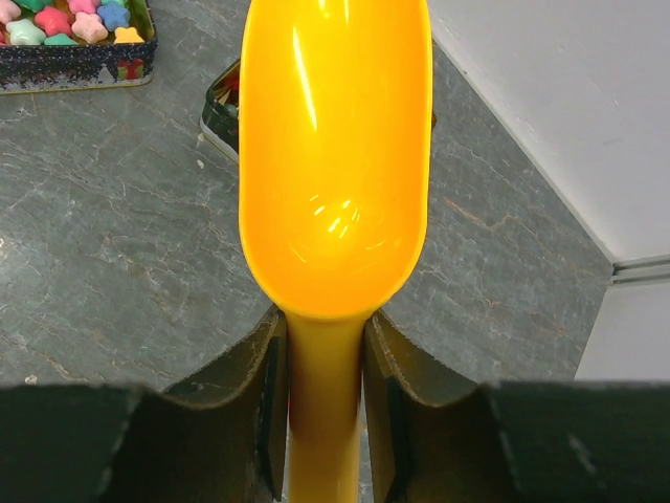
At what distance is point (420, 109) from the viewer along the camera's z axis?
0.12 metres

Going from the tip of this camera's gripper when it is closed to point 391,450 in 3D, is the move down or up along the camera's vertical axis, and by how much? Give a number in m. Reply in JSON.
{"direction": "down", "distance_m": 0.017}

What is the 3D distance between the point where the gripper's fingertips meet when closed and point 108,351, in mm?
228

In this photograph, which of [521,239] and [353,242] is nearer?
[353,242]

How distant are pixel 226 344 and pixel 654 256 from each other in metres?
0.62

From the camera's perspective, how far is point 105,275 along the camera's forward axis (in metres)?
0.31

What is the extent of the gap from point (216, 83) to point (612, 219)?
0.58 m

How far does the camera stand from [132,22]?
1.114 ft

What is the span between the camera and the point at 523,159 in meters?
0.56

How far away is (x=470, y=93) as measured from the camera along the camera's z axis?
53.5cm

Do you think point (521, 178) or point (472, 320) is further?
point (521, 178)

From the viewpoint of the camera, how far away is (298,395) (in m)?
0.13

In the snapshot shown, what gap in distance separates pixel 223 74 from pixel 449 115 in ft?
0.97

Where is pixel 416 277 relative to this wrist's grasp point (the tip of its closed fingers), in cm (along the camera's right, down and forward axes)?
(9.1, 0.6, 28.9)

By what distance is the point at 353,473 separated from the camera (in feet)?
0.44

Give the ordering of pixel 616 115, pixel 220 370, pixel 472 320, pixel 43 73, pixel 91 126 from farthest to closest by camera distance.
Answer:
1. pixel 616 115
2. pixel 472 320
3. pixel 91 126
4. pixel 43 73
5. pixel 220 370

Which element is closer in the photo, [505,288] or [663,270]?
[505,288]

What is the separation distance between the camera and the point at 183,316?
1.072 ft

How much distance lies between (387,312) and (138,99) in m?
0.30

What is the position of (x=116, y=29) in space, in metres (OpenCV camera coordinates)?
(-0.176, -0.181, 0.329)

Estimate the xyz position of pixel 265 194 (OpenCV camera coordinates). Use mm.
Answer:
(-21, -18, 128)

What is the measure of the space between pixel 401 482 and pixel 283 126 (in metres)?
0.10

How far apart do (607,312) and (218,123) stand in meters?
0.59

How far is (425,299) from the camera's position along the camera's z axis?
0.44 meters

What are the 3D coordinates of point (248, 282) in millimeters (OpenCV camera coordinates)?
(-73, 26, 356)

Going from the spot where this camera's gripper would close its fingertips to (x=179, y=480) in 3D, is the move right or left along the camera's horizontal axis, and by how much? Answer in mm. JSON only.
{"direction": "left", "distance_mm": 16}

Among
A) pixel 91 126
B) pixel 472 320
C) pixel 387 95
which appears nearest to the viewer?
pixel 387 95
